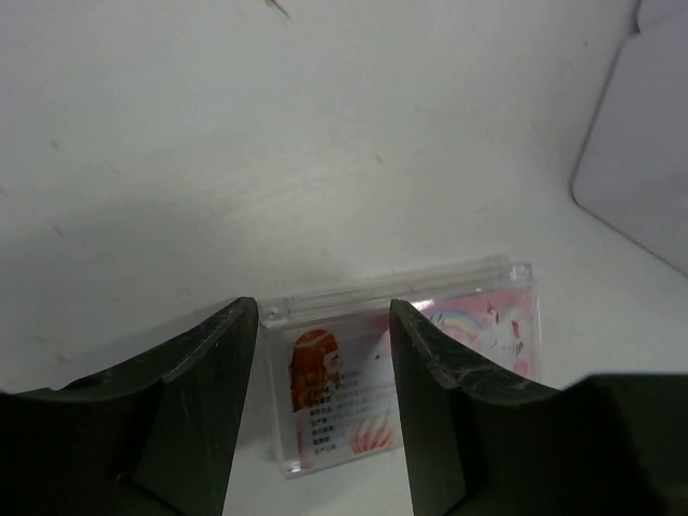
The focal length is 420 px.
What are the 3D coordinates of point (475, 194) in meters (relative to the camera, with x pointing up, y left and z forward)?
(0.029, -0.060, 0.180)

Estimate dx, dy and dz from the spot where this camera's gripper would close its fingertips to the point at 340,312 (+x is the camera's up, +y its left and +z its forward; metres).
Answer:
(-0.002, -0.007, 0.012)

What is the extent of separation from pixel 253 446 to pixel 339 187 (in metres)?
0.100

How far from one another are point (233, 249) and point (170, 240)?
0.021m

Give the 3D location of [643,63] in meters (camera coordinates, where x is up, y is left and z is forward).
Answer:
(0.088, -0.136, 0.185)

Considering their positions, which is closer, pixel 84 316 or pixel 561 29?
pixel 84 316

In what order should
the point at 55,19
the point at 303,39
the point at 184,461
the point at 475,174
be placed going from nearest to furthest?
the point at 184,461 < the point at 55,19 < the point at 303,39 < the point at 475,174

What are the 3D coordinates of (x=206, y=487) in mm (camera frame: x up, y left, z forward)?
(-52, 30, 97)

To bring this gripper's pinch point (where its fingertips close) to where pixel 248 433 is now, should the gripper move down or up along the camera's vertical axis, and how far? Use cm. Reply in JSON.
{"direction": "down", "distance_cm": 4.5}

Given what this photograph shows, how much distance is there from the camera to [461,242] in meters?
0.179

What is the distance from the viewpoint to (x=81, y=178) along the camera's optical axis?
0.426ft

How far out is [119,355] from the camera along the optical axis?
13.6 cm

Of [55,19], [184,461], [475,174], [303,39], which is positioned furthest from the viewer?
[475,174]

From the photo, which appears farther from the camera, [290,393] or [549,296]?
[549,296]

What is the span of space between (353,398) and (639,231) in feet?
0.531

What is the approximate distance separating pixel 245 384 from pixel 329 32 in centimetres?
12.8

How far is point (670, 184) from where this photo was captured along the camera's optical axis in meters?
0.159

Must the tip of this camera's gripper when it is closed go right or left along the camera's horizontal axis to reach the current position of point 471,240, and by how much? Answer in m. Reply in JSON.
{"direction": "right", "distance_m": 0.063}

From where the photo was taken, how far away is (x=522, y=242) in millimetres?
190

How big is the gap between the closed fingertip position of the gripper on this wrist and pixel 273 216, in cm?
3.7

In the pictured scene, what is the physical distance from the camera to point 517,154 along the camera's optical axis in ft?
0.613

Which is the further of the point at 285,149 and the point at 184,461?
the point at 285,149

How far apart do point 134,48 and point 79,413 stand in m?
0.125

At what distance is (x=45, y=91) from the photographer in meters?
0.126

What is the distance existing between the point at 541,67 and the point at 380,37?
8.1cm

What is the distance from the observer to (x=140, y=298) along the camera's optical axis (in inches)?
5.40

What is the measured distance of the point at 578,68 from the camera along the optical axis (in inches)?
7.76
